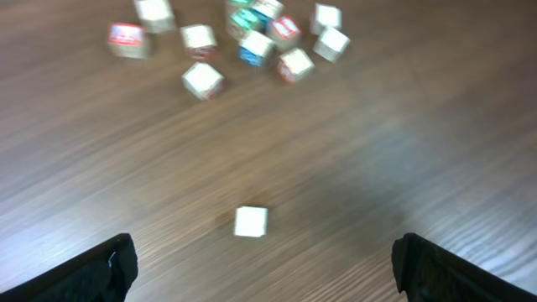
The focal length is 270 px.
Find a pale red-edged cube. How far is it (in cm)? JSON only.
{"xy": [295, 64], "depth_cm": 36.3}
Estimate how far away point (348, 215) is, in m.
0.36
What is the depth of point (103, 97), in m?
0.35
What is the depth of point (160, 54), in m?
0.37
